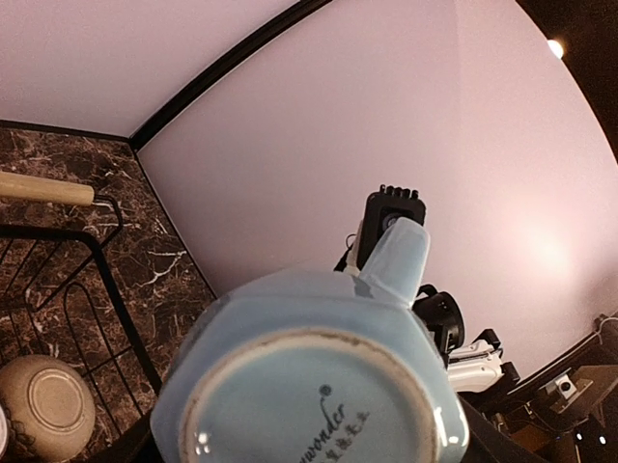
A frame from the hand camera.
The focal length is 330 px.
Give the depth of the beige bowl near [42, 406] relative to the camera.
0.192 metres
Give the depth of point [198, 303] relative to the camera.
0.613 metres
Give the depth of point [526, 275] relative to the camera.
0.590 metres
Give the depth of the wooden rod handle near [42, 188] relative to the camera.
0.196 metres
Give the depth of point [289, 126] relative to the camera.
0.675 metres
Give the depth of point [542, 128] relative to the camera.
0.548 metres
